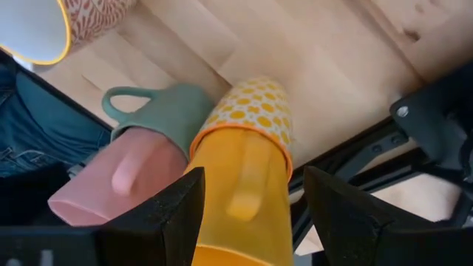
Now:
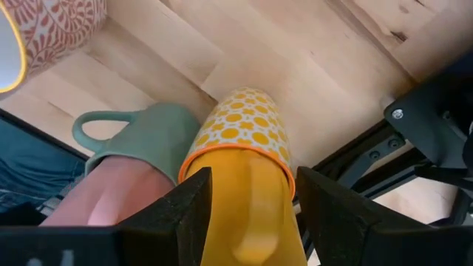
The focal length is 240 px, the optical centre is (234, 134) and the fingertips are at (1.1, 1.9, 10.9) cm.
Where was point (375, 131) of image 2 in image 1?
[380, 127]
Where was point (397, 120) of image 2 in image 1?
[401, 117]
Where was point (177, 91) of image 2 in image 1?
[196, 74]
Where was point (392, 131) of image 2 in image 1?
[396, 127]
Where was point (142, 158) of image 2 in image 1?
[159, 131]
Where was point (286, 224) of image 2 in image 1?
[271, 189]
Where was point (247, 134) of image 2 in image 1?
[253, 116]
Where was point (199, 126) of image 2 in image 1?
[213, 107]
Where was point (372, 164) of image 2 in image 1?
[374, 158]
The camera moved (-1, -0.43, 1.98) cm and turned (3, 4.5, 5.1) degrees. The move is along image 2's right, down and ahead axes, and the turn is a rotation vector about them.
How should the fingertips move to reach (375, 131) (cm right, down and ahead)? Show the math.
Match in image 1: (380, 127)
Lens distortion: small
With the camera's turn undone = (380, 127) rotated by (-3, -4.5, -5.1) degrees = (355, 128)
Shift in x = 355 - 375 = -20 px
Pixels from centre = 355 - 234 = 121 px
Depth = (focal length * move right - pixels from centre * move ahead) / shift = (240 * (-1) - 121 * 1.98) / (-20) = (-240 - 239.58) / (-20) = -479.58 / (-20) = 24.0 cm
Right of the camera ≈ 14.3 cm
Down from the camera ≈ -0.2 cm
Offset = (right, down, depth) - fingertips = (14.3, -0.2, 24.0) - (1.1, 1.9, 10.9) = (13.2, -2.1, 13.1) cm
Between the fingers? no
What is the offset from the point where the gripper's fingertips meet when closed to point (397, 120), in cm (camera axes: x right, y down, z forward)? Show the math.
Match in image 1: (401, 117)
Lens distortion: small
With the camera's turn undone = (401, 117) rotated by (-3, -4.5, -5.1) degrees = (372, 117)
Shift in x = 372 - 397 = -25 px
Pixels from centre = 372 - 234 = 138 px
Depth = (focal length * move right - pixels from centre * move ahead) / shift = (240 * (-1) - 138 * 1.98) / (-25) = (-240 - 273.24) / (-25) = -513.24 / (-25) = 20.5 cm
Right of the camera ≈ 14.1 cm
Down from the camera ≈ -1.2 cm
Offset = (right, down, depth) - fingertips = (14.1, -1.2, 20.5) - (1.1, 1.9, 10.9) = (13.0, -3.1, 9.6) cm
Between the fingers? no
